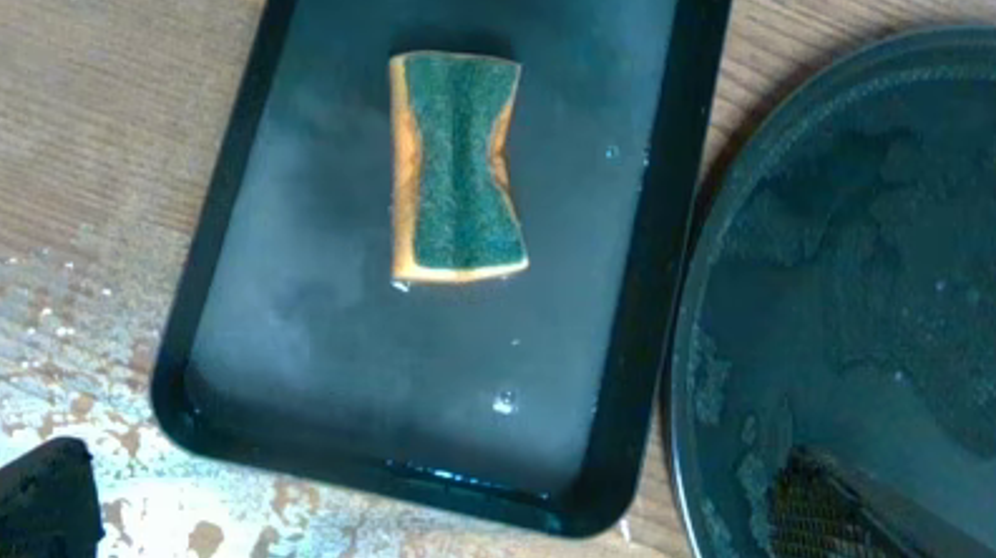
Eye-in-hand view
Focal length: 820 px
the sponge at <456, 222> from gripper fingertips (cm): 22.9
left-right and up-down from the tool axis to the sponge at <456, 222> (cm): right: 0.8; down: 7.9
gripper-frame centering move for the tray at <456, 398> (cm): right: 0.8; down: 15.4
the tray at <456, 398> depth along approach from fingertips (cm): 20.0
